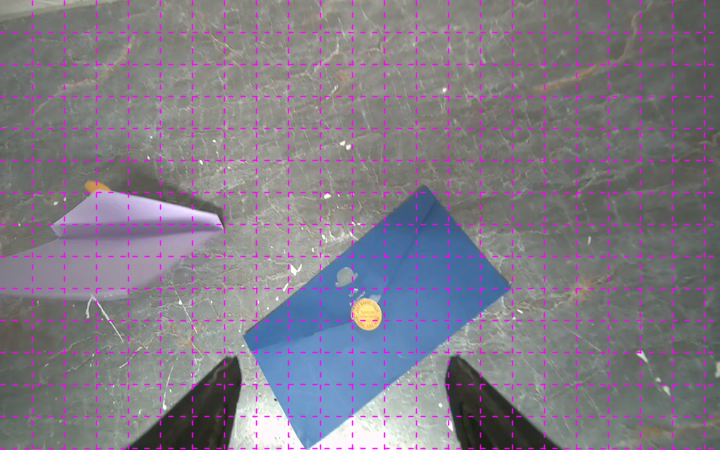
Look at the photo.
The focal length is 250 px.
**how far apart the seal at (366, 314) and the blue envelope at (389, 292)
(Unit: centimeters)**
Roughly 2.8cm in a straight line.

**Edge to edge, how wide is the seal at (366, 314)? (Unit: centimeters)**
2.8cm, roughly.

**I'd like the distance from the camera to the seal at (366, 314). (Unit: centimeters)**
I'd say 22.8cm.

